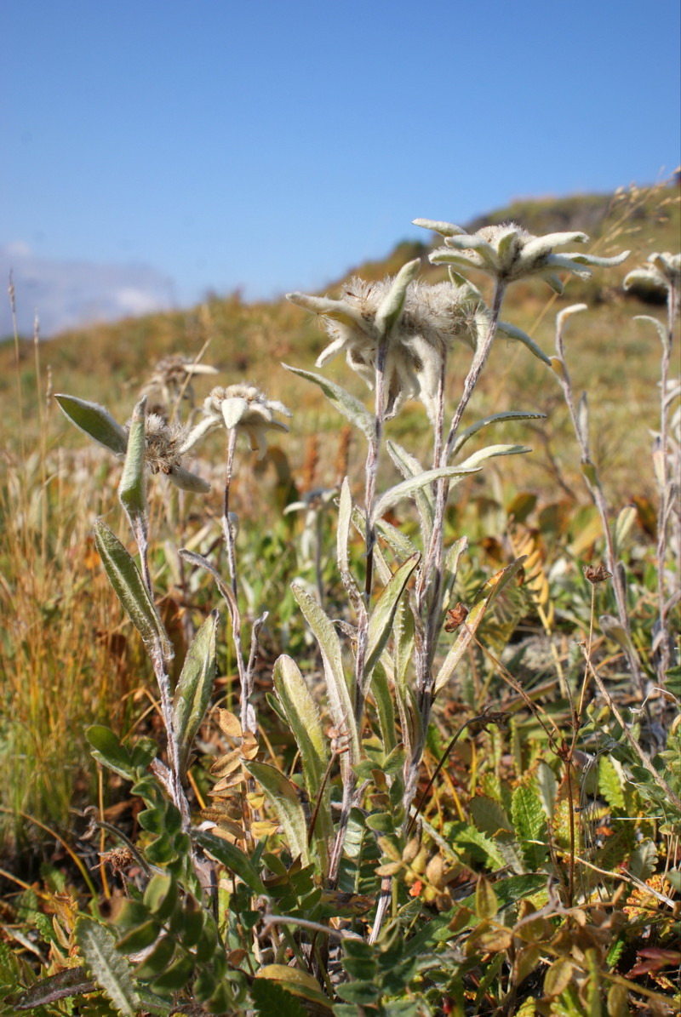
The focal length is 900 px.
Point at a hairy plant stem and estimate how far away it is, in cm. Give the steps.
Location: (602, 512)
Endpoints: (559, 327), (641, 695)
Size in the image = sqrt((641 - 559)^2 + (695 - 327)^2) = 377 px
Actual size ≈ 11.8 cm
Distance from the camera = focal length * actual size / size in the image = 900 * 11.8 / 377 = 28.2 cm
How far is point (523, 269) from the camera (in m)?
0.194
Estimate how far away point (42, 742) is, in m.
0.303
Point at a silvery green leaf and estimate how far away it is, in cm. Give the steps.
Location: (330, 666)
Endpoints: (293, 583), (358, 757)
Size in the image = sqrt((358 - 293)^2 + (757 - 583)^2) = 186 px
Actual size ≈ 4.0 cm
Distance from the camera = focal length * actual size / size in the image = 900 * 4.0 / 186 = 19.4 cm
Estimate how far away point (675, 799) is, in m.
0.199
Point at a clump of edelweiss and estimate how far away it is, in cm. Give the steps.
Location: (513, 251)
Endpoints: (415, 225), (619, 264)
Size in the image = sqrt((619 - 415)^2 + (264 - 225)^2) = 208 px
Actual size ≈ 4.4 cm
Distance from the camera = focal length * actual size / size in the image = 900 * 4.4 / 208 = 19.0 cm
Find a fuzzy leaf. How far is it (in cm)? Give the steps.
Location: (306, 739)
Endpoints: (283, 654), (323, 851)
Size in the image = sqrt((323 - 283)^2 + (851 - 654)^2) = 201 px
Actual size ≈ 4.5 cm
Distance from the camera = focal length * actual size / size in the image = 900 * 4.5 / 201 = 20.1 cm
